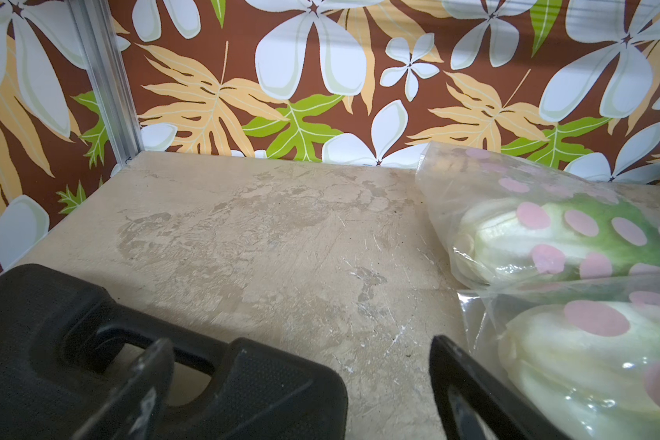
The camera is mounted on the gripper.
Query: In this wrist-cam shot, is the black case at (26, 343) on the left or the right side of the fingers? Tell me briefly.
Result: Left for the black case at (26, 343).
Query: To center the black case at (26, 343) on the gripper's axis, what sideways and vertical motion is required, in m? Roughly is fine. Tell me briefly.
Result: Shift 0.14 metres to the left and 0.03 metres down.
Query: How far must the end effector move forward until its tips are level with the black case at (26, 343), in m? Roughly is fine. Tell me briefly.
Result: Approximately 0.03 metres.
